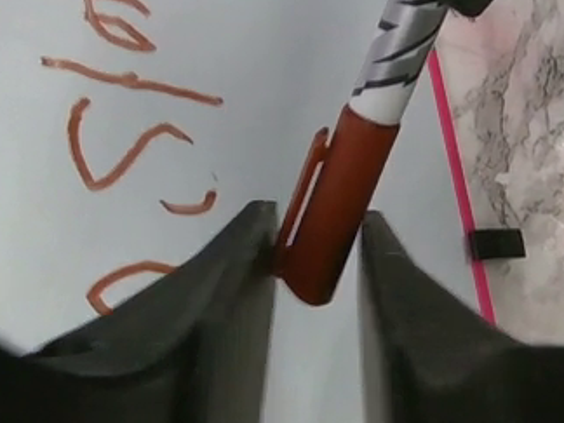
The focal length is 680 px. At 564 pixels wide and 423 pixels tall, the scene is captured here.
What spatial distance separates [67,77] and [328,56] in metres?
0.103

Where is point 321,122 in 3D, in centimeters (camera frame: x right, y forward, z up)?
(1.6, 26.8, 3.5)

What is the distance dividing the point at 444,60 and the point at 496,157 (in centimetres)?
5.5

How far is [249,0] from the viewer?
0.267 meters

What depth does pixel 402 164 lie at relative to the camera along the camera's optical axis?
0.280 m

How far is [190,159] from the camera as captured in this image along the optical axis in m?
0.244

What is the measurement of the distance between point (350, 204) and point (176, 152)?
13.1 centimetres

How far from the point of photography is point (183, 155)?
9.57 inches

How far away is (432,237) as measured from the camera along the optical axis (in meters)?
0.279

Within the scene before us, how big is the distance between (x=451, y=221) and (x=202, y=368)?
0.712 feet

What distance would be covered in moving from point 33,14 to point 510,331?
0.234 metres

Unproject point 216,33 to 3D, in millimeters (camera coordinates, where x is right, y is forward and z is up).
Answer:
(-25, 258, 68)

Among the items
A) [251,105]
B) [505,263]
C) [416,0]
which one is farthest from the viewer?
[505,263]

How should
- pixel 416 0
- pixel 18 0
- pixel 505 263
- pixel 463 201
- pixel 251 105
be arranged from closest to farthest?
1. pixel 416 0
2. pixel 18 0
3. pixel 251 105
4. pixel 463 201
5. pixel 505 263

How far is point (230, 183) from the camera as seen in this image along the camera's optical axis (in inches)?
9.76

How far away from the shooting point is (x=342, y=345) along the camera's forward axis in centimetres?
25.2

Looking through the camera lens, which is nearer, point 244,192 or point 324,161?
point 324,161

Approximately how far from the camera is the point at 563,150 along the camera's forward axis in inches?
12.35

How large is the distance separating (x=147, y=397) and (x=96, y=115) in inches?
7.32

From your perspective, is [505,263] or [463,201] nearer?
[463,201]

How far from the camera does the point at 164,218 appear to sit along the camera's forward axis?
236 mm

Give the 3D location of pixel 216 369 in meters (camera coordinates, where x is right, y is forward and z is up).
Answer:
(-0.008, 0.092, -0.020)
